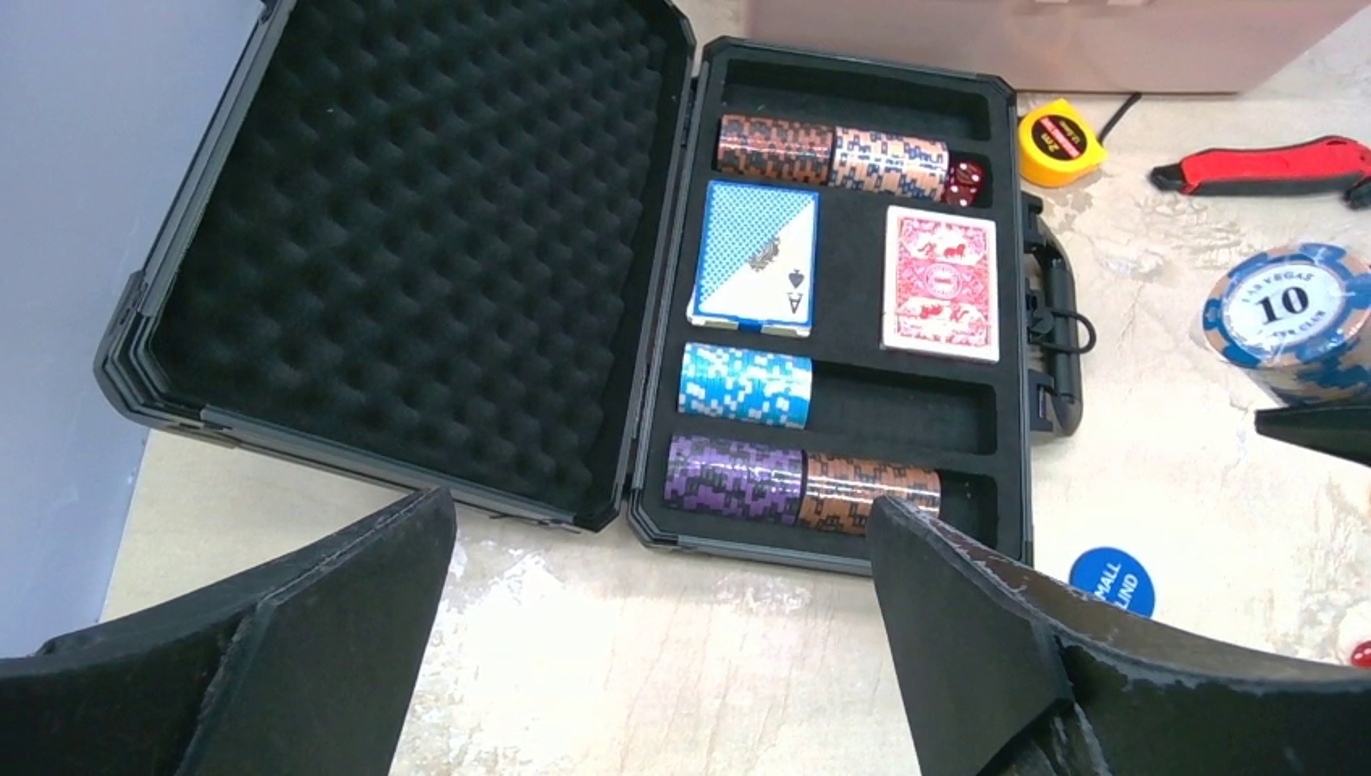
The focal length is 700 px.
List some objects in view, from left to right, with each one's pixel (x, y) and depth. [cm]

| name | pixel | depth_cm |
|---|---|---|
| black poker case | [451, 244] | 32.5 |
| purple poker chip | [741, 480] | 34.6 |
| blue playing card deck | [757, 262] | 39.4 |
| light blue poker chip | [760, 387] | 36.2 |
| brown poker chip | [788, 151] | 41.4 |
| brown poker chip | [839, 490] | 34.6 |
| red playing card deck | [941, 280] | 39.9 |
| red dice | [966, 181] | 43.8 |
| yellow tape measure | [1056, 146] | 48.5 |
| light blue poker chip | [1295, 319] | 19.7 |
| red utility knife | [1333, 164] | 49.4 |

